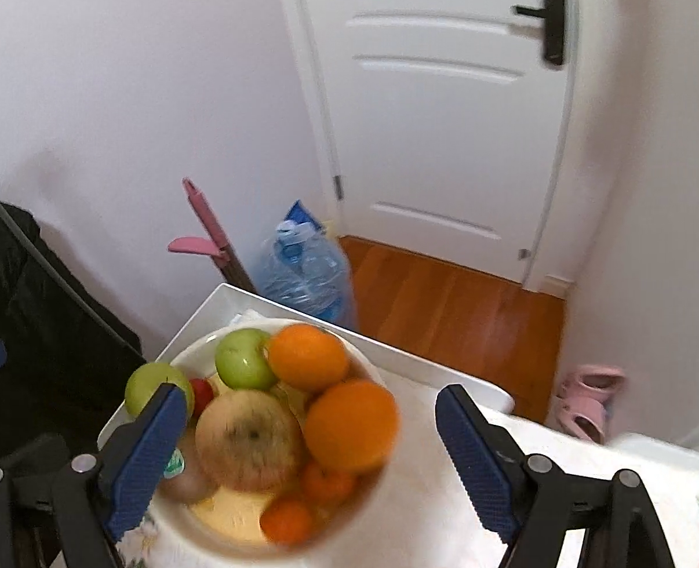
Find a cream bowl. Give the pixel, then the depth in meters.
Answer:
[230,519], 0.207 meters

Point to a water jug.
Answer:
[308,270]

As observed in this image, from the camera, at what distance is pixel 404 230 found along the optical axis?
1354mm

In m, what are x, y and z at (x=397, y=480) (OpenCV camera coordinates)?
(0.038, 0.141, 0.227)

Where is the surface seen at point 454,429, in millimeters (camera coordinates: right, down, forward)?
(33, 43, 98)

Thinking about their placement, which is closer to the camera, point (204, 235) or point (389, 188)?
point (204, 235)

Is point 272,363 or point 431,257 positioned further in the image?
point 431,257

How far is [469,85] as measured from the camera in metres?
0.825

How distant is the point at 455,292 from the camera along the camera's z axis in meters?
1.270

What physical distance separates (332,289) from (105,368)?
1.847ft

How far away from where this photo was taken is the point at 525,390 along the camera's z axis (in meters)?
0.994

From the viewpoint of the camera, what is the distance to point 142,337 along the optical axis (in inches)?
29.52

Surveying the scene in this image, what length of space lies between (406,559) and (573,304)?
1152 millimetres

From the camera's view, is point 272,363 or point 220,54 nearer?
point 272,363

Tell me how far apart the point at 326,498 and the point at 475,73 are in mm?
983

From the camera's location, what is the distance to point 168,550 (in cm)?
19.0

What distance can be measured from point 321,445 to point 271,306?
142mm

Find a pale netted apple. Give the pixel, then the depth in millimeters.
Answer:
[248, 439], 193 millimeters

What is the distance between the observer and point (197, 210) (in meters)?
0.411

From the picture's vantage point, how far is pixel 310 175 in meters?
1.243
